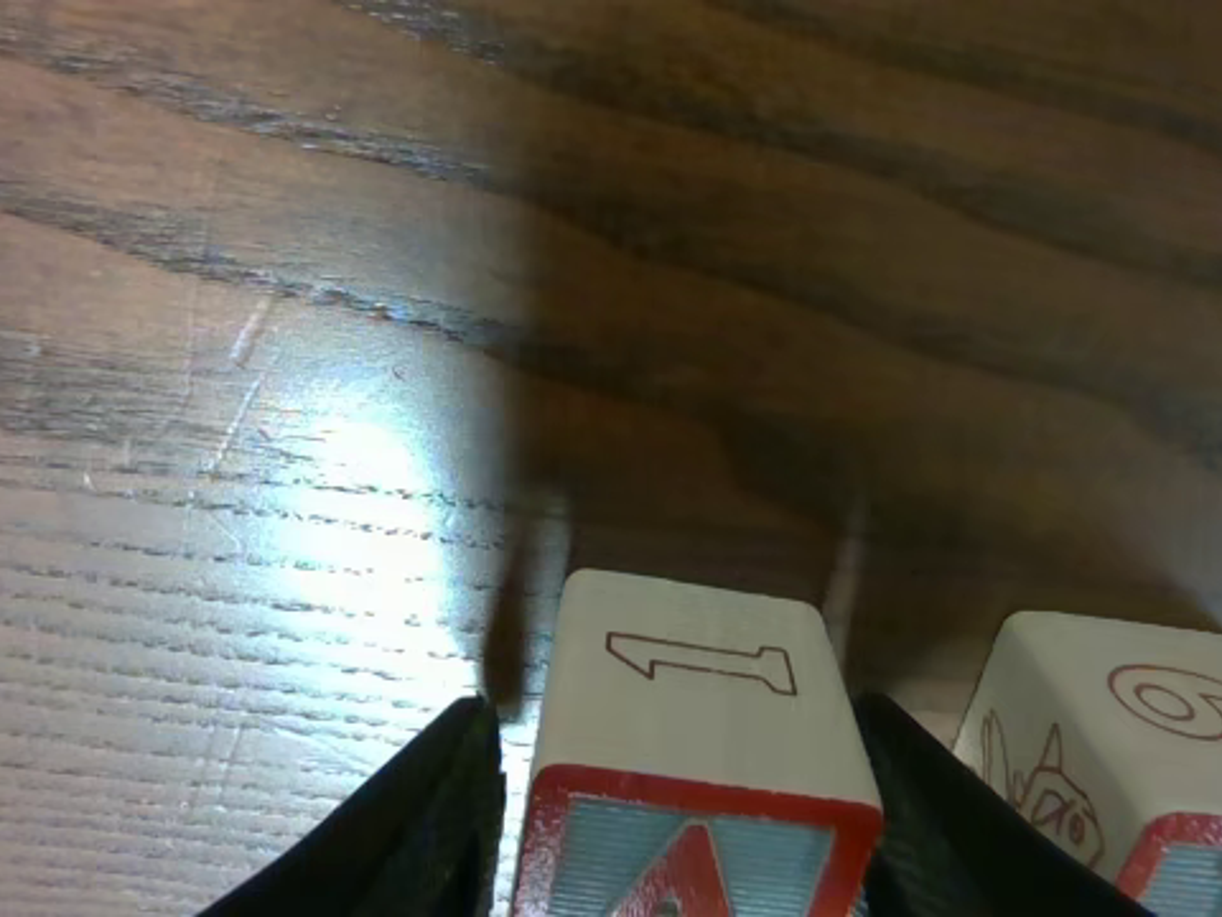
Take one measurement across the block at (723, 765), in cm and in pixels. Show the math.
Actual span ≈ 2.9 cm
Endpoints: (538, 740), (873, 786)
Apparent span = √((873 − 538)² + (786 − 740)²) = 338 px
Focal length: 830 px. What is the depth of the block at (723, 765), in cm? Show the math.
Depth = focal length × actual span / apparent span = 830 × 2.9 / 338 = 7.1 cm
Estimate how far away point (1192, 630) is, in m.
0.096
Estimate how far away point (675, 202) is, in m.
0.078
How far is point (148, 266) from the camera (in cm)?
7.9
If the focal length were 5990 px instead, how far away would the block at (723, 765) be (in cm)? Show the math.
Depth = focal length × actual span / apparent span = 5990 × 2.9 / 338 = 51.4 cm
